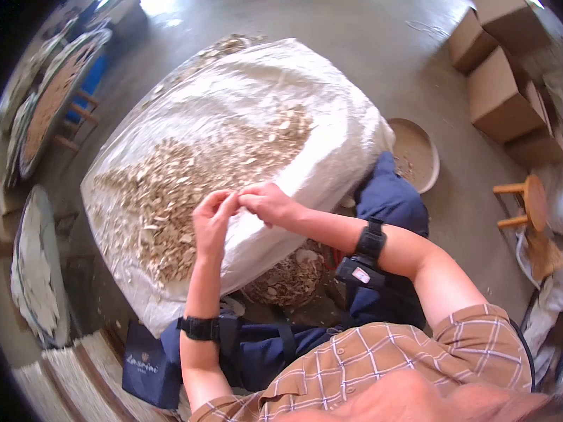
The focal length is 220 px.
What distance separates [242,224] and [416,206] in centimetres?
33.3

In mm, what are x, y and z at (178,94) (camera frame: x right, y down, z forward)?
(-302, -330, 501)

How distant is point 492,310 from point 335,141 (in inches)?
16.23

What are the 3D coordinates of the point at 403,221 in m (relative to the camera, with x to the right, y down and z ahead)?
(0.188, 0.015, 0.298)

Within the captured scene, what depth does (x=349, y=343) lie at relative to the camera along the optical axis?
0.818ft

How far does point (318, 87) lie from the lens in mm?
452

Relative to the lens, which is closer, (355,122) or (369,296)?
(369,296)

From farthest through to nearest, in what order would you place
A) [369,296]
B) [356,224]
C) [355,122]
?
[355,122] → [369,296] → [356,224]

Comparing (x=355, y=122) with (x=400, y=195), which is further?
(x=355, y=122)

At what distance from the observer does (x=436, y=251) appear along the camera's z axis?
0.797 ft

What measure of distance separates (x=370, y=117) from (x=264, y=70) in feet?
0.931

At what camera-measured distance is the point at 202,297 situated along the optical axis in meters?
0.291

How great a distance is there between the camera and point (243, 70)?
481 mm

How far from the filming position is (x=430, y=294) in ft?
0.731

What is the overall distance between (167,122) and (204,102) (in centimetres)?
12.1

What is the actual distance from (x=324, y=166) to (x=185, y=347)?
1.372 feet

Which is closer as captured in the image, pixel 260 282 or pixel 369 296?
pixel 369 296

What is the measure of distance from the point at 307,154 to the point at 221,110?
247 millimetres

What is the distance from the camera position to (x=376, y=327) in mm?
239

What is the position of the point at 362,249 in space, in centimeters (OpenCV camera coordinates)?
(11.2, 5.4, 28.5)

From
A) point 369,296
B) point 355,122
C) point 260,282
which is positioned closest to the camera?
point 369,296

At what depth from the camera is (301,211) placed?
12.03 inches

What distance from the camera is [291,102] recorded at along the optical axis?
465 mm
